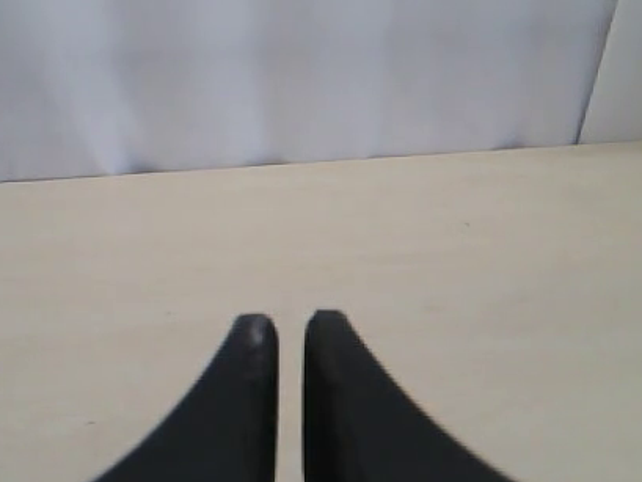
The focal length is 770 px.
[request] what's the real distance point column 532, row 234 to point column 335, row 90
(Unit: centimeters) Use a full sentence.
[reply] The Euclidean distance from point column 532, row 234 to point column 335, row 90 measures 21.0 centimeters.
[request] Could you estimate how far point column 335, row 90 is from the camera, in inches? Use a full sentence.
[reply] In this image, the depth of point column 335, row 90 is roughly 26.6 inches.
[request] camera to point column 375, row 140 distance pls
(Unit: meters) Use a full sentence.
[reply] The camera sees point column 375, row 140 at a depth of 0.711 meters.
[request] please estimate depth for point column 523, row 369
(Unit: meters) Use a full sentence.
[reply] The estimated depth of point column 523, row 369 from the camera is 0.455 meters.
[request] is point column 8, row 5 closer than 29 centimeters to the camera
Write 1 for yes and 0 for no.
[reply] 0
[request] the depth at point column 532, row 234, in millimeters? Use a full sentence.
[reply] The distance between the lens and point column 532, row 234 is 593 millimeters.
